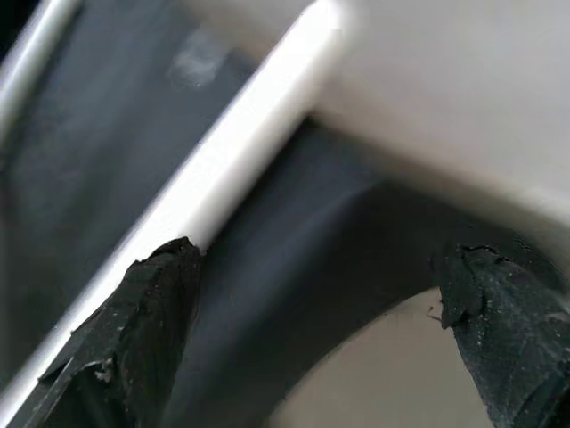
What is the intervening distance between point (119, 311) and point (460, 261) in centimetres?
7.3

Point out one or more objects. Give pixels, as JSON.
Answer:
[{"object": "lowest leg", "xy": [240, 169]}]

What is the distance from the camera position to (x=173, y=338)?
0.081m

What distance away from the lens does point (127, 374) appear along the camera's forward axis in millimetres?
64

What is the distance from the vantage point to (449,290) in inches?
3.47

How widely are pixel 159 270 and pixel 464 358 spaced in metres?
0.072

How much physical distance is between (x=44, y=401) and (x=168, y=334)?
0.026m

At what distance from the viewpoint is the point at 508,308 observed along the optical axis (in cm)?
7.1

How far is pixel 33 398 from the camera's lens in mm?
57

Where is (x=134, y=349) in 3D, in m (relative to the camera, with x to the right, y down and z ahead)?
(-0.028, 0.025, 0.066)

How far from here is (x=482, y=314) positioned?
7.9 cm

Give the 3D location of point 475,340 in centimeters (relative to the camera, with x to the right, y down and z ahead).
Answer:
(4.2, 2.9, 8.0)

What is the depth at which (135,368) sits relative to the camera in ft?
0.218

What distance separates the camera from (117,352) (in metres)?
0.061
